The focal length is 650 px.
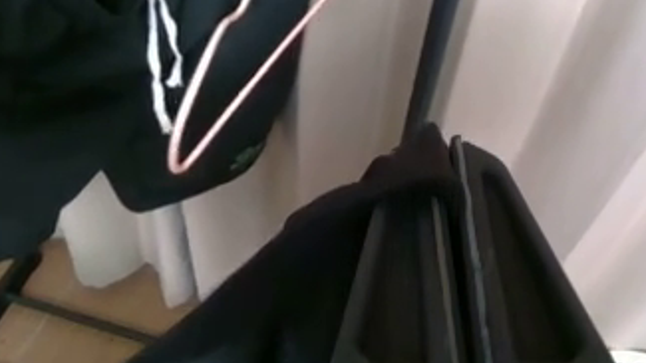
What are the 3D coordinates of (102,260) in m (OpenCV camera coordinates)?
(-0.443, 0.163, 1.377)

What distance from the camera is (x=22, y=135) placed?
64.3 centimetres

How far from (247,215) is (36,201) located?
495 millimetres

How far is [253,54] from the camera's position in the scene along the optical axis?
70.3 centimetres

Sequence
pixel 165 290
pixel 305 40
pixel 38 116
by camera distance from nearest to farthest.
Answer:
pixel 38 116, pixel 305 40, pixel 165 290

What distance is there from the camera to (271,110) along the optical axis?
0.804 meters

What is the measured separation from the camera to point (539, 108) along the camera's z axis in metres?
0.825

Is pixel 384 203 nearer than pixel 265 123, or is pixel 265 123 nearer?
pixel 384 203

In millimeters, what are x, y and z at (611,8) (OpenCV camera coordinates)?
(311, -187, 673)

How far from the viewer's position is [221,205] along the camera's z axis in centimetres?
112.5

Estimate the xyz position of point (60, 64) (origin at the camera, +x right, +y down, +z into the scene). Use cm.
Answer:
(-22.0, -9.9, 57.9)

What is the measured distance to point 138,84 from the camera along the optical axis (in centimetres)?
65.0

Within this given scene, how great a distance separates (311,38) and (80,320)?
91.8cm

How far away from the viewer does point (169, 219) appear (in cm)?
115.6

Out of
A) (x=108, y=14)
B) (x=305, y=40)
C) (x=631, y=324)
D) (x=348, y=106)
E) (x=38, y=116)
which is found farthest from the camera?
(x=631, y=324)

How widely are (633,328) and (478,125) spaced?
18.85 inches

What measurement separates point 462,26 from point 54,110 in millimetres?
415

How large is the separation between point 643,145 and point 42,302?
1222 millimetres

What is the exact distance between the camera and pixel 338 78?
84.2 cm

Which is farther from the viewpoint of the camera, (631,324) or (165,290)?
(165,290)

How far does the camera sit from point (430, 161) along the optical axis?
4.57 inches

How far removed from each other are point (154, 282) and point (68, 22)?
1.006 metres

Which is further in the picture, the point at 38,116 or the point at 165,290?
the point at 165,290
